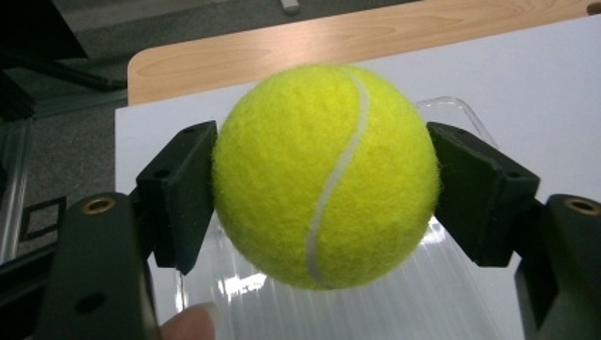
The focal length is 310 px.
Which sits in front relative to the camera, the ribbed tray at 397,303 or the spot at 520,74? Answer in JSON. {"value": "ribbed tray at 397,303"}
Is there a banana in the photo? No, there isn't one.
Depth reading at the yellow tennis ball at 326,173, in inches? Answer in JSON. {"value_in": 3.0}
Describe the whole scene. A bright yellow tennis ball with a pale curved seam is held between two black gripper jaws. Below it is a clear, ribbed plastic container on a white surface, with a fingertip showing near the bottom edge. Behind that are a light wooden surface and a dark grey floor.
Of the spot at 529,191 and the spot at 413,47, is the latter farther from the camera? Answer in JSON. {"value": true}
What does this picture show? A black gripper is holding a yellow tennis ball above a clear plastic container on a white surface.
